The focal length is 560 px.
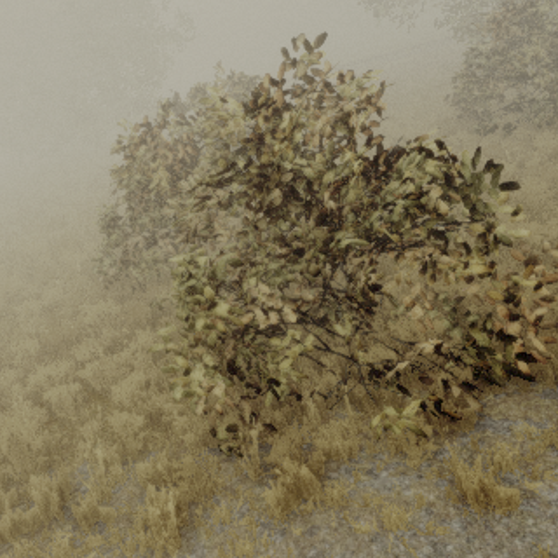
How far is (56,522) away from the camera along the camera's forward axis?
18.4 feet

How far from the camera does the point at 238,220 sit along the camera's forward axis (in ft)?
39.1

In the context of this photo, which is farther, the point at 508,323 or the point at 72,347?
the point at 72,347

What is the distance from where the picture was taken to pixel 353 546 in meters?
4.86

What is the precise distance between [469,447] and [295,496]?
1.62 m

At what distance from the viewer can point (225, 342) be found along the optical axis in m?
5.48

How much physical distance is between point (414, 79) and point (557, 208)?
62.1ft

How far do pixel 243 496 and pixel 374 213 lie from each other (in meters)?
2.84

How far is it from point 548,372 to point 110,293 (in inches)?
280

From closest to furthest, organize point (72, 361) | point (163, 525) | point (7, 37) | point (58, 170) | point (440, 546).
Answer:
point (440, 546) < point (163, 525) < point (72, 361) < point (58, 170) < point (7, 37)

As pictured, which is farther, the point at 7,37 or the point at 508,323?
the point at 7,37

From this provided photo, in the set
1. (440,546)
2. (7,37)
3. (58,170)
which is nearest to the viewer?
(440,546)

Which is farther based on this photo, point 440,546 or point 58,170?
point 58,170

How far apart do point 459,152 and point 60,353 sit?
32.6ft

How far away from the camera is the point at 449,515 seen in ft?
16.3

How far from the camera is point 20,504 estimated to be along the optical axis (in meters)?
5.94

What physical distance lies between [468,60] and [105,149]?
24.8m

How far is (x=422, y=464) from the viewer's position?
5.49 metres

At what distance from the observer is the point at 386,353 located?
646cm

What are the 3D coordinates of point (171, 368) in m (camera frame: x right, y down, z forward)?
(-1.00, 0.78, 5.14)

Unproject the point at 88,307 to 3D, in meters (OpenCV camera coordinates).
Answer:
(-3.50, 0.49, 9.93)

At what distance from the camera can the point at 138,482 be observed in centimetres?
593
